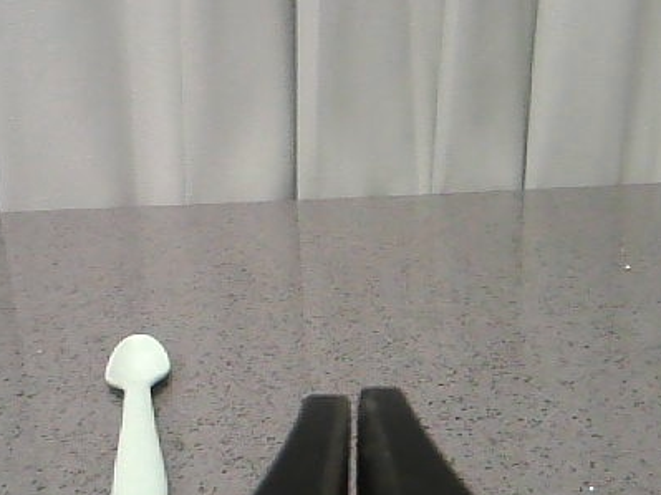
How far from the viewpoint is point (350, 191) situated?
0.794 metres

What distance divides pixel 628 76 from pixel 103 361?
1.877 ft

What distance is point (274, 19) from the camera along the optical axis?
2.440ft

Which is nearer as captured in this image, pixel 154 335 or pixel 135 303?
pixel 154 335

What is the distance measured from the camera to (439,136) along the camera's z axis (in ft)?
2.581

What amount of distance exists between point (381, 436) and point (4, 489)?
0.958ft

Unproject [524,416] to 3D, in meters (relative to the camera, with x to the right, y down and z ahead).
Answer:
(0.092, 0.080, 0.391)

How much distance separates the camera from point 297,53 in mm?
751

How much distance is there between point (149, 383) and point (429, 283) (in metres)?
0.224

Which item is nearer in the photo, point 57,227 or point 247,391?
point 247,391

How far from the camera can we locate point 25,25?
2.341 ft

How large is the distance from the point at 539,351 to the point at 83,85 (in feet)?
1.591

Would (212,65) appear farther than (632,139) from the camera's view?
No

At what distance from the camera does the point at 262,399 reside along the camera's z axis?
0.413m

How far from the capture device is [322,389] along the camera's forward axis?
42.1cm

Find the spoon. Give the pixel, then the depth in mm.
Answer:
(138,451), 353 mm

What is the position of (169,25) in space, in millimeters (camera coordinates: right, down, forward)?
(-143, -198, 734)

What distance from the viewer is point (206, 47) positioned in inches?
28.98
